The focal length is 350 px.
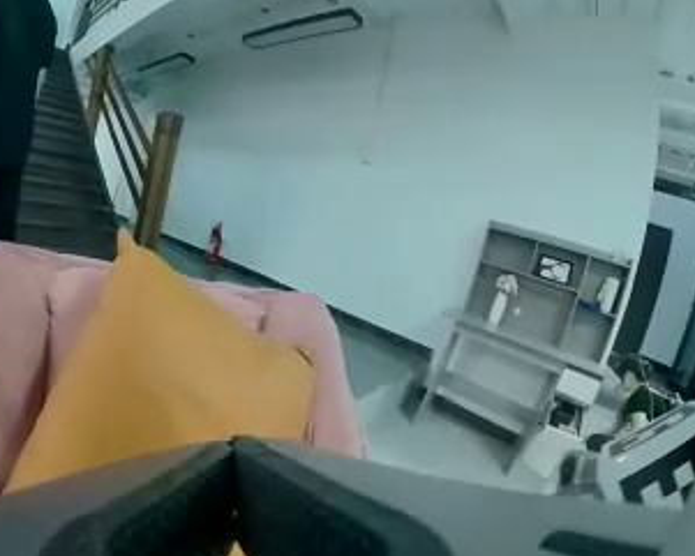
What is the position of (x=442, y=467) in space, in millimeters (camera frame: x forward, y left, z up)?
(1814, -547, -989)

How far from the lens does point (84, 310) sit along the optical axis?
0.40 m

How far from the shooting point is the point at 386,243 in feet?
9.08

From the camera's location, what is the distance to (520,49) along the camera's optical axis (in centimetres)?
224.6

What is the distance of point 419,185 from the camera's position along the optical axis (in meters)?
2.65

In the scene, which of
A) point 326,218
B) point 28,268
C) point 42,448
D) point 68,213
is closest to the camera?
point 42,448

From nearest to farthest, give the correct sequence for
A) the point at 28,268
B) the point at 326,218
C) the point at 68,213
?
1. the point at 28,268
2. the point at 68,213
3. the point at 326,218

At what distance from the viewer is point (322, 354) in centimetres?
60.5

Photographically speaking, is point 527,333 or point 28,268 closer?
point 28,268

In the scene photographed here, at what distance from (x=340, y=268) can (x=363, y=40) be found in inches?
80.11

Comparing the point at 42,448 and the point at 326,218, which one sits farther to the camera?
the point at 326,218

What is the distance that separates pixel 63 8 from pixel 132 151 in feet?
17.02

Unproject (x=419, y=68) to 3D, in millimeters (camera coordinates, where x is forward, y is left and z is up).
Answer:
(2613, -645, 1624)

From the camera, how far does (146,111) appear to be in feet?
15.03

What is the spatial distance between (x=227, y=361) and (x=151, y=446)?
0.14 meters

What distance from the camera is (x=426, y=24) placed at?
8.395 feet

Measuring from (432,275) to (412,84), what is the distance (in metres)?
1.49

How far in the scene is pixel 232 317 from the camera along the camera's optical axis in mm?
465

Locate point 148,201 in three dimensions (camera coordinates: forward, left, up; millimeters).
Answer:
(2157, 1381, 559)

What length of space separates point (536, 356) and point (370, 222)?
1.53 m

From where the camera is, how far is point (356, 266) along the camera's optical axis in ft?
9.48

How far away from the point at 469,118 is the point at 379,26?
1205 mm
